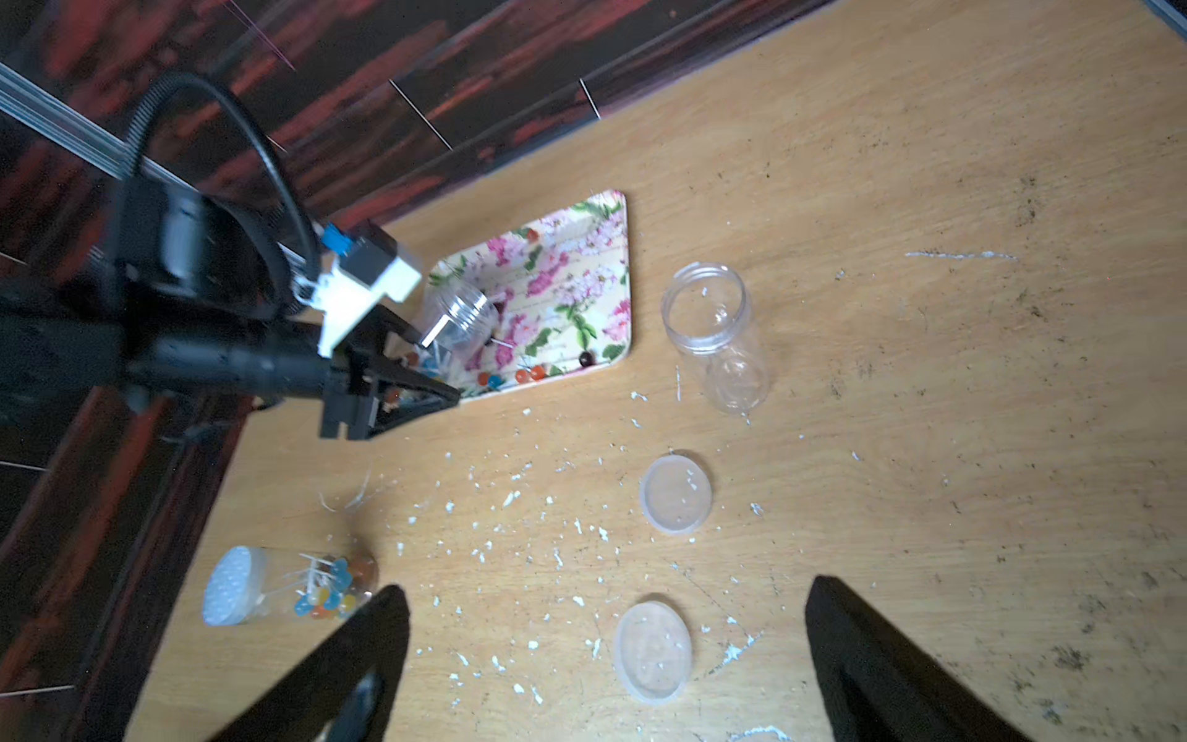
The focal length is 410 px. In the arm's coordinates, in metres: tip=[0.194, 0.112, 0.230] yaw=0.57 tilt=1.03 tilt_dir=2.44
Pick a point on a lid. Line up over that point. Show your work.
Lid: pixel (653, 642)
Spot straight below the gripper: (752, 609)
Gap right in the image ≈ -0.070 m
Gap up in the image ≈ -0.020 m
Image right, in the arm's axes = (cos(yaw), sin(yaw)) = (cos(0.57), sin(0.57)) = (0.842, 0.540)
Image up, in the arm's axes = (-sin(yaw), cos(yaw)) = (-0.540, 0.842)
Move = gap right * image right + gap up * image up = -0.070 * (0.842, 0.540) + (-0.020) * (-0.540, 0.842) = (-0.048, -0.055) m
New position = tip + move = (0.194, 0.112) + (-0.048, -0.055) = (0.146, 0.057) m
Distance to move = sqrt((-0.048)^2 + (-0.055)^2) = 0.073 m
Lined up before the move (within 0.02 m)? 0.073 >= 0.02, so no
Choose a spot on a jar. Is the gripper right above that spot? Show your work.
Jar: pixel (727, 336)
Spot straight below the gripper: (752, 609)
Gap right in the image ≈ 0.022 m, after correcting for the viewing angle (in raw pixels, the point is left of the landing spot)
Gap up in the image ≈ 0.127 m
Image right, in the arm's axes = (cos(yaw), sin(yaw)) = (cos(0.57), sin(0.57)) = (0.842, 0.540)
Image up, in the arm's axes = (-sin(yaw), cos(yaw)) = (-0.540, 0.842)
Move = gap right * image right + gap up * image up = 0.022 * (0.842, 0.540) + 0.127 * (-0.540, 0.842) = (-0.050, 0.119) m
New position = tip + move = (0.194, 0.112) + (-0.050, 0.119) = (0.144, 0.231) m
Distance to move = sqrt((-0.050)^2 + 0.119^2) = 0.129 m
Lined up (within 0.02 m)? 0.129 >= 0.02, so no
